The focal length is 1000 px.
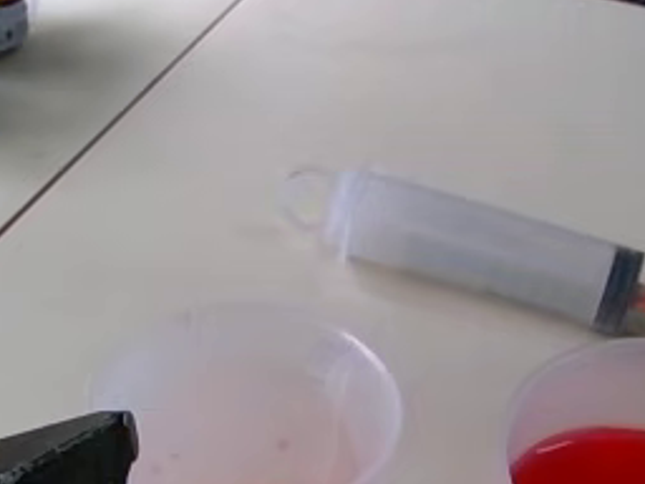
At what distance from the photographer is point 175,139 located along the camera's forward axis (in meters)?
0.502

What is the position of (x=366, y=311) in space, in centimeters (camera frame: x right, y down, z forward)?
(1.7, 2.9, 40.5)

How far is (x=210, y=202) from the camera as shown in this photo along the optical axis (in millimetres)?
459

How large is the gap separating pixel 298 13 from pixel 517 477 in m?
0.468

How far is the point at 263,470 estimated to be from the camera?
284 millimetres

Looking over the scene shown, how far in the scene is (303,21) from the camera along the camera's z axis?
0.642 metres

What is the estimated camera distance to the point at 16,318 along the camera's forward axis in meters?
0.383

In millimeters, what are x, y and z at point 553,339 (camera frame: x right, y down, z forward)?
(94, 40, 403)

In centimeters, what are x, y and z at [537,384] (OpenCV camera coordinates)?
(5.0, 3.4, 23.1)

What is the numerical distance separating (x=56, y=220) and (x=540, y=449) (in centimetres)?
26.7

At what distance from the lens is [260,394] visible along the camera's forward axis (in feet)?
0.893

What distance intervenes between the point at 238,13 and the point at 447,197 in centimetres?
27.1

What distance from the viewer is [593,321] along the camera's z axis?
15.82 inches

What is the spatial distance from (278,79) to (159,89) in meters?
0.067

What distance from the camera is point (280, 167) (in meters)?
0.490

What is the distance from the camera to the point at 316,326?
26.0cm
